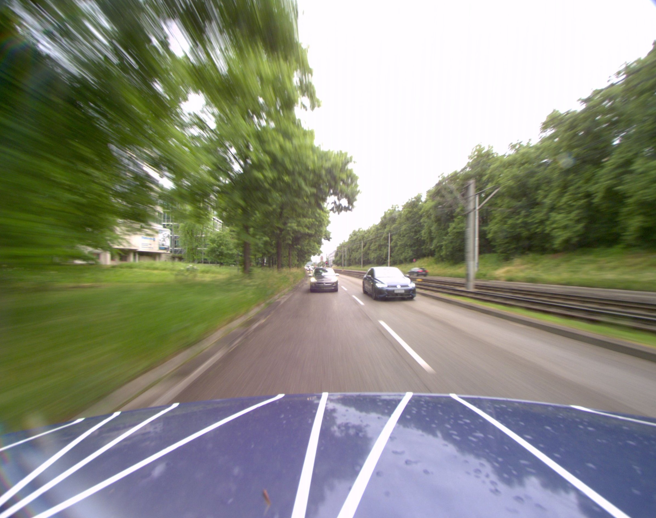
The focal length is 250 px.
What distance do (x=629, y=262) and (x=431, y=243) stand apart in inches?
1284

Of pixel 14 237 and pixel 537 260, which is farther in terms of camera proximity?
pixel 537 260

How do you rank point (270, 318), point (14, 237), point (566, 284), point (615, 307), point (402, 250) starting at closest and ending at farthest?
1. point (14, 237)
2. point (270, 318)
3. point (615, 307)
4. point (566, 284)
5. point (402, 250)

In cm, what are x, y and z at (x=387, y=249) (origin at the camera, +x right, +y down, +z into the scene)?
(1693, -258, 7135)

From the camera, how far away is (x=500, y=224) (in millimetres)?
32376

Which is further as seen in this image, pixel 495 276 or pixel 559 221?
pixel 495 276

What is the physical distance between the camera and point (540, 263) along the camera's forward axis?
26.4 meters

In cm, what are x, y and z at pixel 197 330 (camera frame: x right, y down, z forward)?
(-250, 137, 469)

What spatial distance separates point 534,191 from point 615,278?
1510 cm

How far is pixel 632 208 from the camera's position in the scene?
1824 centimetres

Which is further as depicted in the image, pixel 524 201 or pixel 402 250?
pixel 402 250

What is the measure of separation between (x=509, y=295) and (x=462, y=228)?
26309 mm

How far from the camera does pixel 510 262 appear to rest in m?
29.9

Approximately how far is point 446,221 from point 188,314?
1859 inches

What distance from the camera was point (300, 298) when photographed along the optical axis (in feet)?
43.3

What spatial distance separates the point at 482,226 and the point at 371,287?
33641mm

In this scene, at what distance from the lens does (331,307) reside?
32.7 ft

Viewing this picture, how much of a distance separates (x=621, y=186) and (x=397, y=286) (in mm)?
22555

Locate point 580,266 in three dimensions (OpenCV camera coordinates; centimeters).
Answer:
(2200, 68, 2188)

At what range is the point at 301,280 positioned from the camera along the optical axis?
83.8ft

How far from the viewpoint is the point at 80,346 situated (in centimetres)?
278

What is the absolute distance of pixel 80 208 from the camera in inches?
188

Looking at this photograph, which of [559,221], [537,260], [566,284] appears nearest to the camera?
[566,284]
